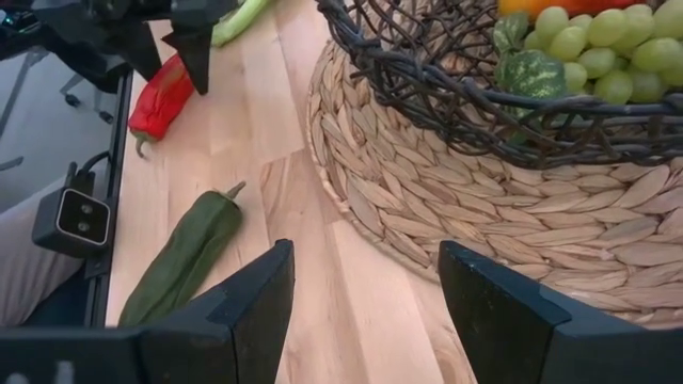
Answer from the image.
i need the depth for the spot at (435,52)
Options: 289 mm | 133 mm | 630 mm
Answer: 289 mm
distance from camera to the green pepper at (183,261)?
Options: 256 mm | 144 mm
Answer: 256 mm
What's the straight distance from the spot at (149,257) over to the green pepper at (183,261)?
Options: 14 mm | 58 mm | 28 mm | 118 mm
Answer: 58 mm
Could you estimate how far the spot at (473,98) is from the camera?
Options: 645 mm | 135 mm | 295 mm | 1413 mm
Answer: 135 mm
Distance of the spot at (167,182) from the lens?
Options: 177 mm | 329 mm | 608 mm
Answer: 329 mm
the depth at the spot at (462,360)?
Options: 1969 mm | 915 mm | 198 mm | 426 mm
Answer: 198 mm
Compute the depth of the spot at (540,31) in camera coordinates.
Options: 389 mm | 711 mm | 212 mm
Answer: 212 mm
